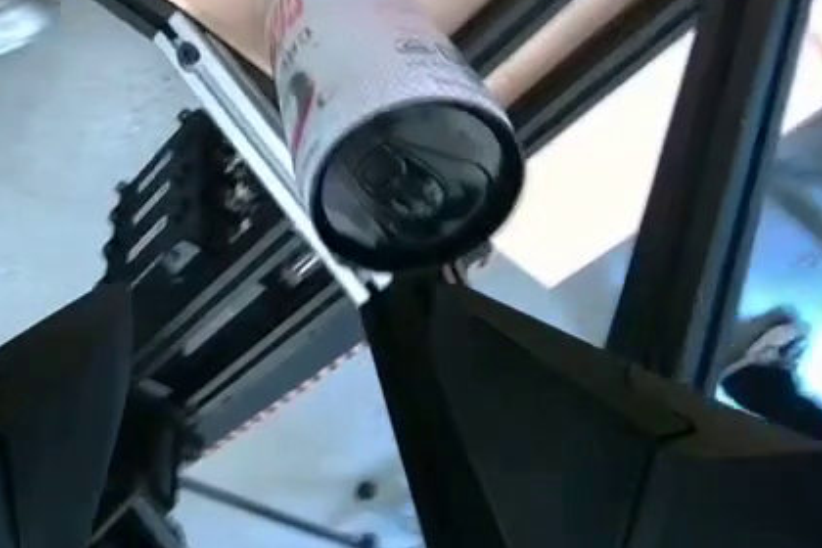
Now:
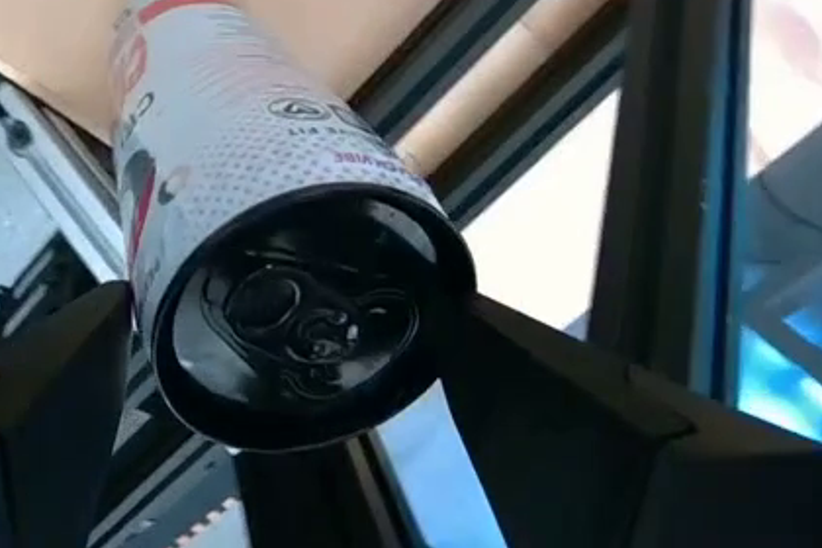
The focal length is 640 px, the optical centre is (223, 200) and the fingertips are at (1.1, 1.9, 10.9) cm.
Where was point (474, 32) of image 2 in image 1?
out of view
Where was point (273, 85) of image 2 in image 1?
[397, 27]
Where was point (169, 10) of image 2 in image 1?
out of view
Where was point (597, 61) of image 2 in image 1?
[680, 2]
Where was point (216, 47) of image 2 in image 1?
out of view
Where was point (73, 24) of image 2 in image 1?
out of view
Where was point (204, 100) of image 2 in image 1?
[347, 37]
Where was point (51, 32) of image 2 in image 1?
out of view
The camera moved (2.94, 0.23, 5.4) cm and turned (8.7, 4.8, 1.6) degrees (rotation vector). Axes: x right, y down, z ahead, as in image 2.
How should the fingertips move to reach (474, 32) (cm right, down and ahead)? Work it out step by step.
Same point in image 1: out of view, so can't triangulate
Depth by eye ≈ 20.4 cm
Right of the camera = (x - centre x) · depth / focal length = (474 - 223) · 20.4 / 640 = 8.0 cm
Down from the camera = (y - centre y) · depth / focal length = (32 - 200) · 20.4 / 640 = -5.4 cm
Offset = (right, down, depth) - fingertips = (8.0, -5.4, 20.4) - (1.1, 1.9, 10.9) = (6.9, -7.3, 9.5) cm
Between the fingers? no
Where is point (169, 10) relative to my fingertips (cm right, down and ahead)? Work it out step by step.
Same point in image 1: out of view, so can't triangulate
Depth by eye ≈ 17.3 cm
Right of the camera = (x - centre x) · depth / focal length = (169 - 223) · 17.3 / 640 = -1.5 cm
Down from the camera = (y - centre y) · depth / focal length = (10 - 200) · 17.3 / 640 = -5.1 cm
Offset = (right, down, depth) - fingertips = (-1.5, -5.1, 17.3) - (1.1, 1.9, 10.9) = (-2.6, -7.0, 6.4) cm
Between the fingers? no
